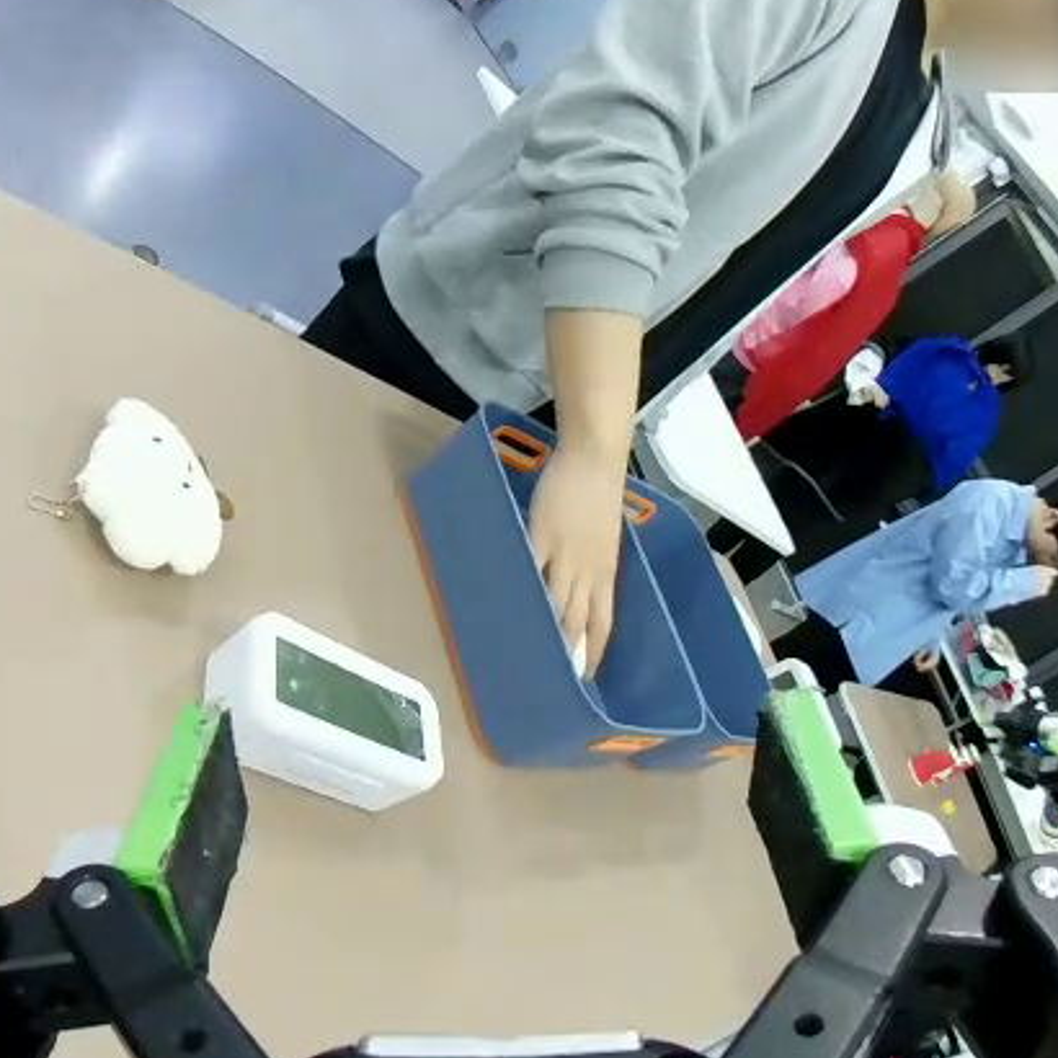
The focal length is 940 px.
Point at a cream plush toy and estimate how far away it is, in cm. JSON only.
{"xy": [145, 483], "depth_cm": 46.3}
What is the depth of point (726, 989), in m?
0.692
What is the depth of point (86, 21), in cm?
221.8
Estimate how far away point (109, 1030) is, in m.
0.316
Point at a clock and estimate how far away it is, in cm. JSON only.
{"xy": [339, 726], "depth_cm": 46.6}
